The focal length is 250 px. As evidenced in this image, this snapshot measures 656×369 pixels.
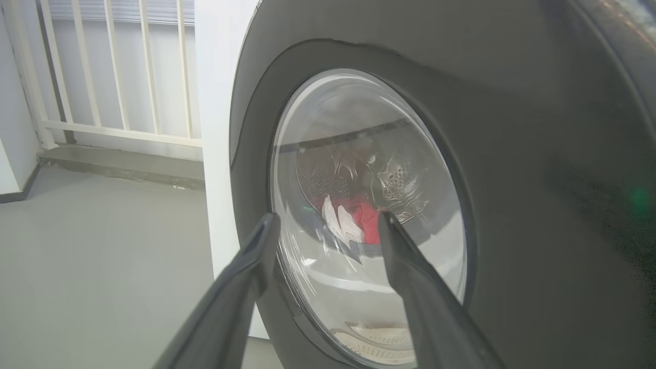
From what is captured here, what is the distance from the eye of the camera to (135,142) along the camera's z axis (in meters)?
1.241

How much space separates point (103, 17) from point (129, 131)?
484mm

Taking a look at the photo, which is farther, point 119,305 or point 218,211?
point 119,305

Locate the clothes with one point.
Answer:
(359,220)

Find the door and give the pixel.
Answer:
(512,154)

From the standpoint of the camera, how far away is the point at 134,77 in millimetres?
1084

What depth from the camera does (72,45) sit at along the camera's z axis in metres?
1.044

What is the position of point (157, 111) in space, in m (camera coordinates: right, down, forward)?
(-0.773, -0.304, 1.133)

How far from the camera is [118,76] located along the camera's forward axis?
1.079 m

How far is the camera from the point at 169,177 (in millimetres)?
1154

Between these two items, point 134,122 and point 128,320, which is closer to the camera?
point 128,320

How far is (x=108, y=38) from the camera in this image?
102.6 centimetres

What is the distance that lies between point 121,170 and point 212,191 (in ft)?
3.465

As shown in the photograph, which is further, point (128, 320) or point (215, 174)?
point (128, 320)

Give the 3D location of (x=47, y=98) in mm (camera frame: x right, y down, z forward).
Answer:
(-1342, -386, 1137)

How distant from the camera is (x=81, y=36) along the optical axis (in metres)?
1.022

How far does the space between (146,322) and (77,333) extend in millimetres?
142

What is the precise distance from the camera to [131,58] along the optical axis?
3.454 ft

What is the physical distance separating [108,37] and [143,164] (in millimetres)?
564

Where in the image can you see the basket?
(374, 343)
